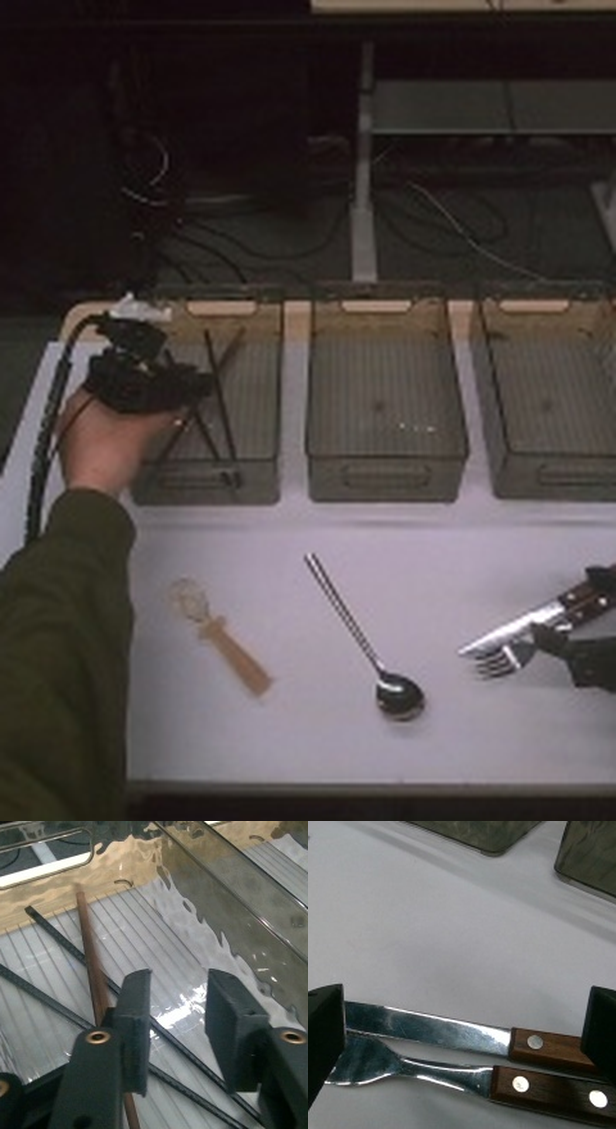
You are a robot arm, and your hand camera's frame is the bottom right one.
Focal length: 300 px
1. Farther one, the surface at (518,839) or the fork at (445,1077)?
the surface at (518,839)
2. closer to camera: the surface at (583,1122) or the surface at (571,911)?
the surface at (583,1122)
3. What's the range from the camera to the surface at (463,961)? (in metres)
approximately 0.159 m
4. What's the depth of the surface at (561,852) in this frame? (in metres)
approximately 0.187 m
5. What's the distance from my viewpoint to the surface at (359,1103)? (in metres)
approximately 0.116 m
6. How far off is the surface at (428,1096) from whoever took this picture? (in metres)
approximately 0.118 m
